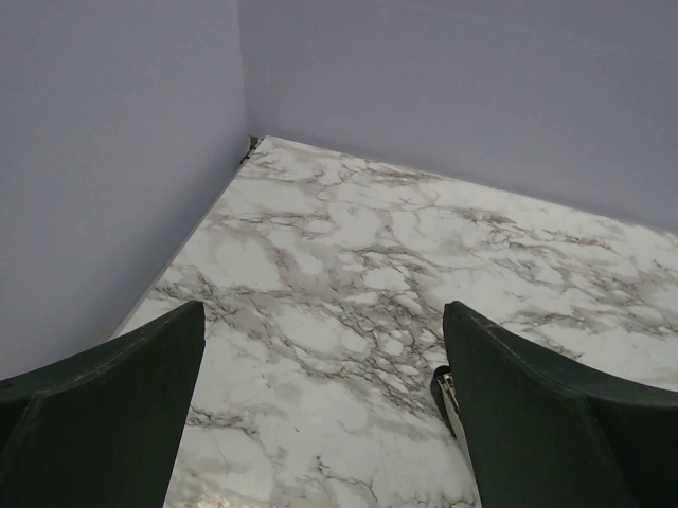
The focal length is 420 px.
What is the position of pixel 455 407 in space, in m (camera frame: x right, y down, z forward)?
(0.110, 0.145, 0.402)

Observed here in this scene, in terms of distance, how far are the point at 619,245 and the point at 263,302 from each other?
53.4cm

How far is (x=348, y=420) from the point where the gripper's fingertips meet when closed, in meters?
0.297

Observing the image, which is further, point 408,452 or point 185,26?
point 185,26

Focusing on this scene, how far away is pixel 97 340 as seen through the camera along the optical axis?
0.469 m

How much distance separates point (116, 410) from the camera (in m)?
0.089

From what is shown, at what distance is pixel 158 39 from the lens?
452 mm

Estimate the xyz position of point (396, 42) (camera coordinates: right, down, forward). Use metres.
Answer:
(0.077, -0.305, 0.580)

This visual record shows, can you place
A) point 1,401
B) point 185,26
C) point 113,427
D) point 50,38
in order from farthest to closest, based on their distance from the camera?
1. point 185,26
2. point 50,38
3. point 113,427
4. point 1,401

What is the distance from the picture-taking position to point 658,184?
0.619 meters

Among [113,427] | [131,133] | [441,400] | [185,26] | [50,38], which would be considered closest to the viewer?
[113,427]

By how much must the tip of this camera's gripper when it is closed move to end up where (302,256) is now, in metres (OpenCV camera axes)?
(-0.046, -0.022, 0.399)

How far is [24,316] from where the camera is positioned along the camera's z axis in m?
0.368

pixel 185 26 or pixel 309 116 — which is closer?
pixel 185 26

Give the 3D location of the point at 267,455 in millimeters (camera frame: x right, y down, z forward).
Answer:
(-69, 182, 381)

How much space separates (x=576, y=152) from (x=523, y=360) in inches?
25.27

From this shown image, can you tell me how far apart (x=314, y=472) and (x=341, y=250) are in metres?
0.280

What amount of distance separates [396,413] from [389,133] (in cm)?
44.5

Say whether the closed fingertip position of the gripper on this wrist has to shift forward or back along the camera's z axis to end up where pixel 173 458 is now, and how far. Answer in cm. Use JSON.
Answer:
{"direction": "back", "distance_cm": 3.0}

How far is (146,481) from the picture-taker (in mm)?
103

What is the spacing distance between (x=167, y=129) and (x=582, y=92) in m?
0.551

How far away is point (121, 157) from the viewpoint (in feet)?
1.443

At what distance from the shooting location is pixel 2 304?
1.129 ft

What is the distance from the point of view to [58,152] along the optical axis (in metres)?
0.363

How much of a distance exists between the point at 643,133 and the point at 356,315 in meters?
0.482

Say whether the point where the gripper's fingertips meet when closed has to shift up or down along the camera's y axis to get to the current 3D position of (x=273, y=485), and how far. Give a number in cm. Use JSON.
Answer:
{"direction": "down", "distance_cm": 18.2}

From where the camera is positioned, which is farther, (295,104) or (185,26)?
(295,104)
